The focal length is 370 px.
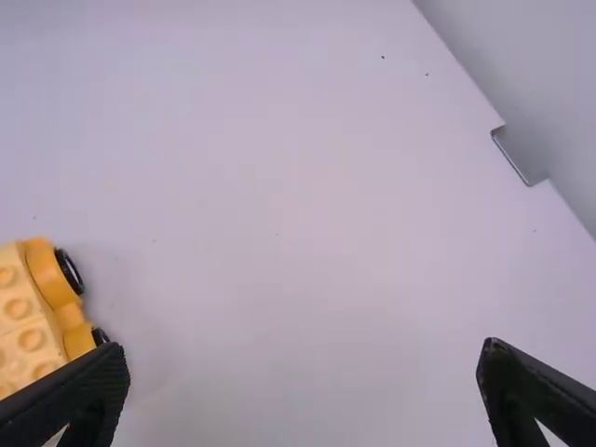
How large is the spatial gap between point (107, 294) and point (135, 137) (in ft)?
0.356

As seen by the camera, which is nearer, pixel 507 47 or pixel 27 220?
pixel 27 220

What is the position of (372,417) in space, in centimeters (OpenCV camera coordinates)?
(4.4, 11.5, 21.9)

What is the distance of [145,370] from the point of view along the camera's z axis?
197mm

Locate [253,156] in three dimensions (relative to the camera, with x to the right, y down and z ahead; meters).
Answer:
(-0.033, -0.052, 0.268)

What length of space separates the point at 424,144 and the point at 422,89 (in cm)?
6.6

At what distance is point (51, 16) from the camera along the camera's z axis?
26.9cm

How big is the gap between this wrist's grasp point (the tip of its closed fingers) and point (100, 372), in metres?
0.048

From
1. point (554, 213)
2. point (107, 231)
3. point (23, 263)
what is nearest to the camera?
point (23, 263)

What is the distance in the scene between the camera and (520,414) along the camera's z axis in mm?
81

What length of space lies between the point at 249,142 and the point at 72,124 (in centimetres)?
11.8

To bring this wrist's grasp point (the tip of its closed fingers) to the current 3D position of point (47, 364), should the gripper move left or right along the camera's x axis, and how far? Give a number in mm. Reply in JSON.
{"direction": "left", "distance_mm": 108}

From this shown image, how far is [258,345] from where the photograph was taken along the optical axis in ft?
0.715

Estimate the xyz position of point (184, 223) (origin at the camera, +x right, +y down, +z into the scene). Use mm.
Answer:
(-74, -3, 235)

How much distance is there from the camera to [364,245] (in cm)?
26.4

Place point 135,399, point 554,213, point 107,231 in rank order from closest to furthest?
point 135,399
point 107,231
point 554,213

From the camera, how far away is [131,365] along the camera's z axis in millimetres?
197

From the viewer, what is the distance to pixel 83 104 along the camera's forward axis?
9.76 inches

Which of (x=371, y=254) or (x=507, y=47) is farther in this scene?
(x=507, y=47)

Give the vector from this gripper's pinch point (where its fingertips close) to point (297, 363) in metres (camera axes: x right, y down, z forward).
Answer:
(-0.002, 0.047, 0.125)

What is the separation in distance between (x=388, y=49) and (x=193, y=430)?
0.360m

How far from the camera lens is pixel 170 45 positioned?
0.944ft

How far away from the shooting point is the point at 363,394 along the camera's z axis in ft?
0.733

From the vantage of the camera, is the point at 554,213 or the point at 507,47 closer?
the point at 554,213

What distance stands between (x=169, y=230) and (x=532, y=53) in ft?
1.198

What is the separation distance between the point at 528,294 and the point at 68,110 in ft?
1.200

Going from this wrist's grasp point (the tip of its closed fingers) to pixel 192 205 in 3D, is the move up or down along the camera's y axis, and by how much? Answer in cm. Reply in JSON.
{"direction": "up", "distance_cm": 5.0}
